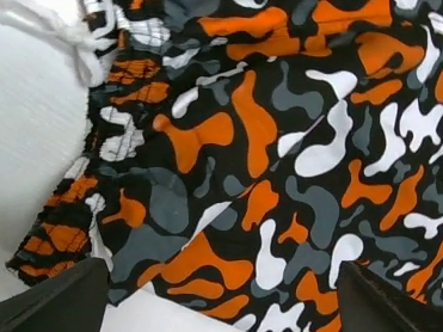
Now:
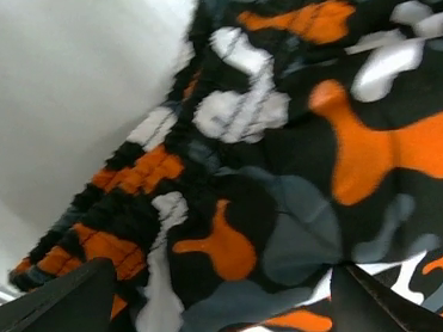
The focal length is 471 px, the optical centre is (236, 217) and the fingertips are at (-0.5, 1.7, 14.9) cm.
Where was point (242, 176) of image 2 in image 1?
[130, 174]
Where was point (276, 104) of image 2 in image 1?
[138, 134]
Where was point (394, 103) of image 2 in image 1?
[191, 115]
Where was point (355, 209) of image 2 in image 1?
[190, 173]
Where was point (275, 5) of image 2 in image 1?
[127, 89]
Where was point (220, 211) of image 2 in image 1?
[122, 195]
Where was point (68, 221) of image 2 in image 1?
[37, 226]
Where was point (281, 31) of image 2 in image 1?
[133, 101]
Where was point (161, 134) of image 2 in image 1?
[83, 170]
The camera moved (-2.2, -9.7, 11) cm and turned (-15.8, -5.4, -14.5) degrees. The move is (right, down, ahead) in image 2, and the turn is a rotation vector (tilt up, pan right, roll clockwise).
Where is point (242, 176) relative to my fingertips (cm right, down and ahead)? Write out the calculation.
In image 1: (130, 174)
Lens distortion: small
Corrected for the turn = (130, 174) rotated by (15.8, 5.4, 14.5) degrees = (202, 17)
Parallax in y = 17 - 176 = -159 px
Pixels from centre = 17 - 217 = -200 px
Depth = (focal length · move down - pixels from centre · move ahead) / parallax = (471 · (-9.7) - (-200) · 11) / (-159) = (-4568.7 - (-2200)) / (-159) = -2368.7 / (-159) = 14.9 cm
Right of the camera = (x - centre x) · depth / focal length = (242 - 236) · 14.9 / 471 = 0.2 cm
Down from the camera = (y - centre y) · depth / focal length = (176 - 217) · 14.9 / 471 = -1.3 cm
From the fingertips = (right, down, depth) - fingertips = (0.2, -1.3, 14.9) - (-0.5, 1.7, 14.9) = (0.7, -3.0, 0.0) cm
Is that point where the fingertips would close? no
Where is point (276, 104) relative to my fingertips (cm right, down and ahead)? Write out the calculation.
In image 1: (138, 134)
Lens distortion: small
Corrected for the turn = (138, 134) rotated by (15.8, 5.4, 14.5) degrees = (219, -26)
Parallax in y = -26 - 104 = -130 px
Pixels from centre = -26 - 217 = -243 px
Depth = (focal length · move down - pixels from centre · move ahead) / parallax = (471 · (-9.7) - (-243) · 11) / (-130) = (-4568.7 - (-2673)) / (-130) = -1895.7 / (-130) = 14.6 cm
Right of the camera = (x - centre x) · depth / focal length = (276 - 236) · 14.6 / 471 = 1.2 cm
Down from the camera = (y - centre y) · depth / focal length = (104 - 217) · 14.6 / 471 = -3.5 cm
From the fingertips = (right, down, depth) - fingertips = (1.2, -3.5, 14.6) - (-0.5, 1.7, 14.9) = (1.7, -5.2, -0.3) cm
Is that point where the fingertips would close? no
